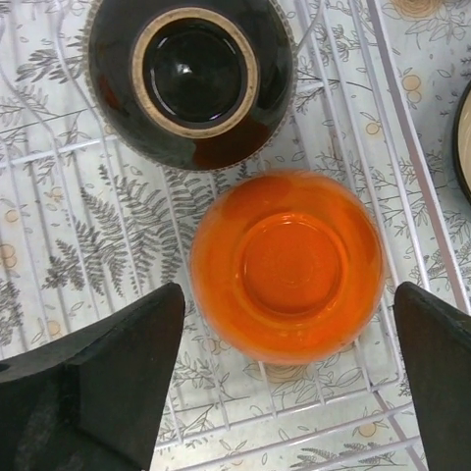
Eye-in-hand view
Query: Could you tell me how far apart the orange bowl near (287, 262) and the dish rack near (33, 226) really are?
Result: Between the orange bowl near (287, 262) and the dish rack near (33, 226), the distance is 18.8 centimetres.
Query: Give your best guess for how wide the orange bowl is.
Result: The orange bowl has a width of 10.1 centimetres.
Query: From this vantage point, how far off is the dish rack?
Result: In camera coordinates, the dish rack has a depth of 28.2 centimetres.
